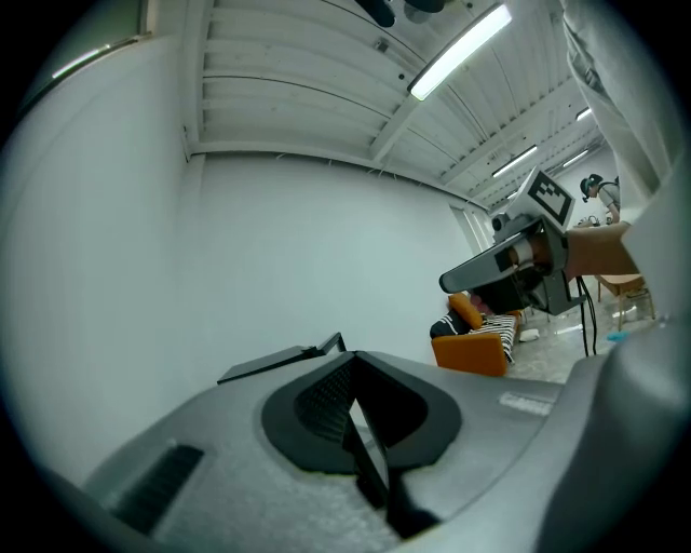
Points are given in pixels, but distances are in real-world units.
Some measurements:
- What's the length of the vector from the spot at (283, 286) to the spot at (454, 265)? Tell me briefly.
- Close to 7.8 feet.
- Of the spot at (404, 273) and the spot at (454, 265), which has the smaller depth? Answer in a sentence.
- The spot at (404, 273) is nearer.
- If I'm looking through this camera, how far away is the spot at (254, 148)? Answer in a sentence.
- The camera is 3.6 feet from the spot at (254, 148).
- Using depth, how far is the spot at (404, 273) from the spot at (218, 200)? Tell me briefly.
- Roughly 5.7 feet.
